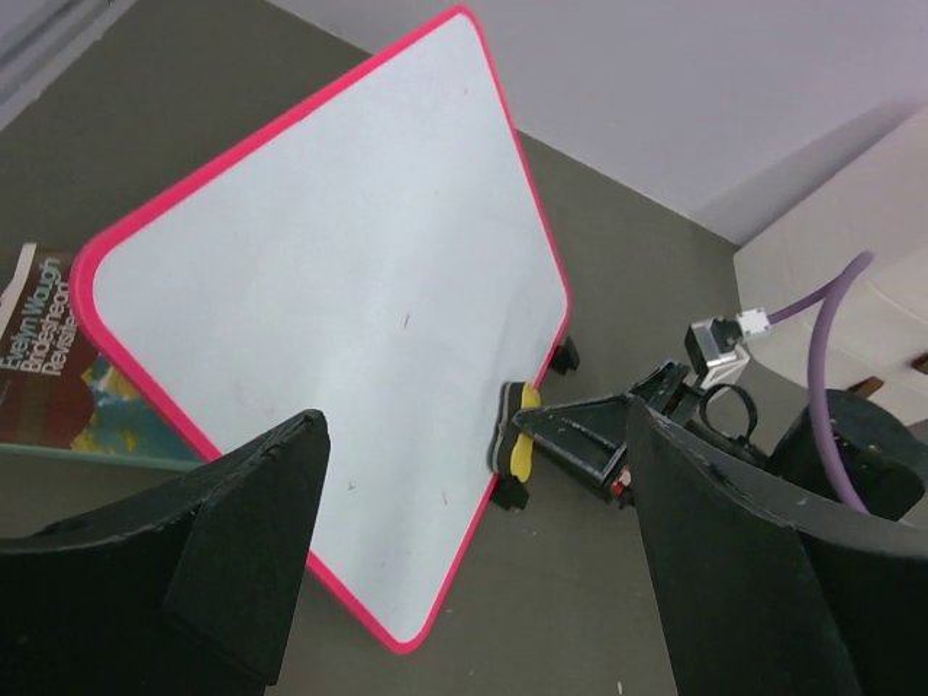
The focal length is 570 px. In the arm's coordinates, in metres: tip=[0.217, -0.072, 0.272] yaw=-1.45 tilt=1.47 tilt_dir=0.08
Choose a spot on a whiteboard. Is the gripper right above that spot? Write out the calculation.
Whiteboard: at (355, 267)
Going straight down, the gripper lands at: (325, 562)
Offset right in the picture ≈ -0.020 m (as if seen from straight overhead; perspective puts the point's pixel right of the landing spot)
Offset up in the picture ≈ 0.132 m
Picture right, in the arm's axes = (cos(yaw), sin(yaw)) = (cos(-1.45), sin(-1.45)) = (0.121, -0.993)
Picture up, in the arm's axes = (-sin(yaw), cos(yaw)) = (0.993, 0.121)
Move = offset right × picture right + offset up × picture up = -0.020 × (0.121, -0.993) + 0.132 × (0.993, 0.121) = (0.129, 0.036) m
Goal = tip + move = (0.217, -0.072) + (0.129, 0.036) = (0.346, -0.036) m
Length of the move = √(0.129² + 0.036²) = 0.134 m
Lined up (within 0.02 m)? 0.134 ≥ 0.02, so no
